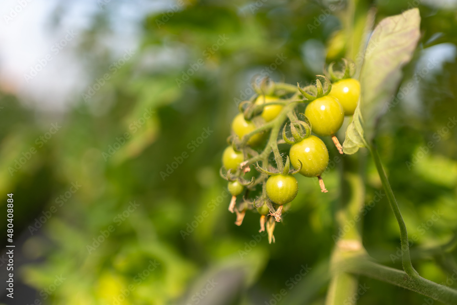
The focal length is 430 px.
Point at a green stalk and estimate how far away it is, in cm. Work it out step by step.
Location: (397, 215)
Opposite edges: (374, 145), (414, 276)
Apparent size = sqrt((414 - 374)^2 + (276 - 145)^2) = 137 px
Actual size ≈ 6.9 cm
Depth = focal length * actual size / apparent size = 430 * 6.9 / 137 = 21.7 cm
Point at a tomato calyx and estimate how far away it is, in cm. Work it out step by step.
Location: (278, 171)
Opposite edges: (257, 170), (301, 168)
Apparent size = sqrt((301 - 257)^2 + (170 - 168)^2) = 44 px
Actual size ≈ 2.4 cm
Depth = focal length * actual size / apparent size = 430 * 2.4 / 44 = 23.5 cm
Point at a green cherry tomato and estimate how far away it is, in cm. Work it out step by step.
Location: (310, 156)
Opposite edges: (300, 141), (320, 173)
Apparent size = sqrt((320 - 300)^2 + (173 - 141)^2) = 38 px
Actual size ≈ 2.0 cm
Depth = focal length * actual size / apparent size = 430 * 2.0 / 38 = 22.6 cm
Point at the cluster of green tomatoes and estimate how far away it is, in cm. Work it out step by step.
Location: (278, 143)
Opposite edges: (231, 211), (345, 61)
Apparent size = sqrt((345 - 231)^2 + (211 - 61)^2) = 188 px
Actual size ≈ 10.8 cm
Depth = focal length * actual size / apparent size = 430 * 10.8 / 188 = 24.7 cm
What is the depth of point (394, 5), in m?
0.300
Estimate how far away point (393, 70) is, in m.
0.201
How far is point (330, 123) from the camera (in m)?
0.224
